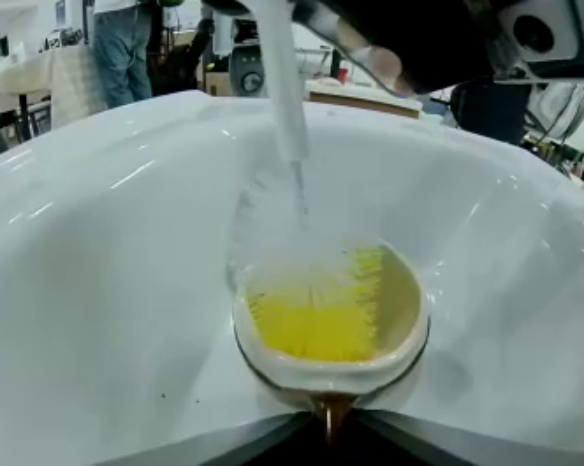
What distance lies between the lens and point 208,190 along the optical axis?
0.190 m

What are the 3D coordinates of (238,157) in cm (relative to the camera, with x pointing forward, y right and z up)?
(21.0, -4.2, 5.9)

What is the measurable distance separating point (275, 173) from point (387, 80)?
0.130 metres

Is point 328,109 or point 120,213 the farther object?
point 328,109

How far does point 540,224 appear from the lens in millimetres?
143

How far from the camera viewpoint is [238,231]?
0.214 meters

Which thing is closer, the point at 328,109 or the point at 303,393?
the point at 303,393

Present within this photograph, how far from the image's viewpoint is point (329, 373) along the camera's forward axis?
0.089m

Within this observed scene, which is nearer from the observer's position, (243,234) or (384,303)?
(384,303)

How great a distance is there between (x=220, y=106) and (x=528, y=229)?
0.956ft

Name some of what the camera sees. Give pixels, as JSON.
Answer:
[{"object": "white shaft", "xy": [284, 125]}]

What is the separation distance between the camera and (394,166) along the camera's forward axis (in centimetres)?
21.4

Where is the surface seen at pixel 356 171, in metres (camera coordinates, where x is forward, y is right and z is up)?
(0.218, 0.052, 0.052)

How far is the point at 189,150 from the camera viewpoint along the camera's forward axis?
0.594 feet

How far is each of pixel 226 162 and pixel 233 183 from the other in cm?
1.7

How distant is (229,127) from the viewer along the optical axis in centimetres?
21.4

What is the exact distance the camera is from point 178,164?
171mm

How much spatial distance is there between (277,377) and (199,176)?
0.471ft
